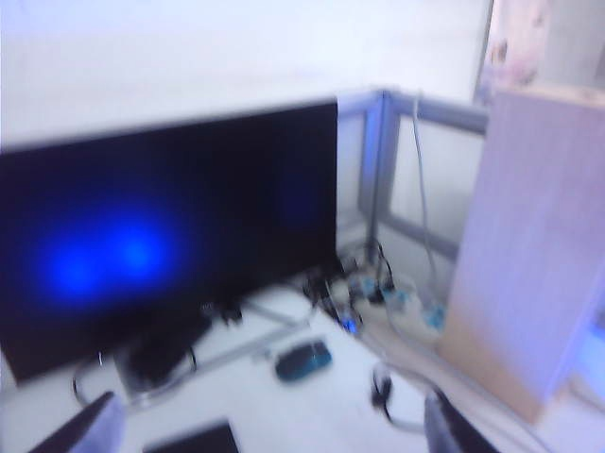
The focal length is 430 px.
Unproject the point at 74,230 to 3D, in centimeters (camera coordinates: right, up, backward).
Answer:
(-29.6, -0.4, -54.1)

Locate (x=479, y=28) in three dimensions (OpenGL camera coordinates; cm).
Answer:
(41.8, 49.2, -106.5)

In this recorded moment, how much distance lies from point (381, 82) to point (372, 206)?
0.909ft

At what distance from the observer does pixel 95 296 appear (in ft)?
1.948

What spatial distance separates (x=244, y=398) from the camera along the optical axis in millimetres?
664

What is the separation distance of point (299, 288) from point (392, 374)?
0.285m

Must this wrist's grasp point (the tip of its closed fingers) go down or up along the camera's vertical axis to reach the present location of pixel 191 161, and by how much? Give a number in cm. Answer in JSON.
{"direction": "up", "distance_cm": 12.9}

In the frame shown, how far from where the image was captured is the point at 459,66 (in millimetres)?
1084

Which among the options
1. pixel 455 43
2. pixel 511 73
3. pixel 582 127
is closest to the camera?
pixel 582 127

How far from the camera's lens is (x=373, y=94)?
2.876 feet

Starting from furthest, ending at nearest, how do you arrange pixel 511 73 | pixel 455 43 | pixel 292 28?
pixel 511 73, pixel 455 43, pixel 292 28

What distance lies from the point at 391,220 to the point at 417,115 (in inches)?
10.20

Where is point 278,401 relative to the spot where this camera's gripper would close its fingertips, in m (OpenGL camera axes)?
(-0.040, -0.229, -0.565)

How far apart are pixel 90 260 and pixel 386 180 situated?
2.073ft

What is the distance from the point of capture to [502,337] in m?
0.692

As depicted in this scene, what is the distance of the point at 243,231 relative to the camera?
0.692 m

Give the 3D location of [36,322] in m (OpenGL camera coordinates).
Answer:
(-0.357, -0.123, -0.561)

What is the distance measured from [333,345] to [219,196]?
1.102 ft

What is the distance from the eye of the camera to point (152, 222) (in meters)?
0.596

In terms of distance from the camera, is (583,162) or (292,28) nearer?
(583,162)

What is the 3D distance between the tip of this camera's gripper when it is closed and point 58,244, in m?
0.537

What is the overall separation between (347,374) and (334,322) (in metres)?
0.126

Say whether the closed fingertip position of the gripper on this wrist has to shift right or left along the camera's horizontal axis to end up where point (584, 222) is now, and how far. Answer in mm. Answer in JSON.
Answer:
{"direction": "right", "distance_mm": 353}

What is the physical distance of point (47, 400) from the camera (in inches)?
25.73

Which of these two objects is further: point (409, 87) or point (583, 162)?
point (409, 87)

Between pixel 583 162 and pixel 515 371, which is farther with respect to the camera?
pixel 515 371

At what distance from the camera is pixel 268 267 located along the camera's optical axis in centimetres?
75.7
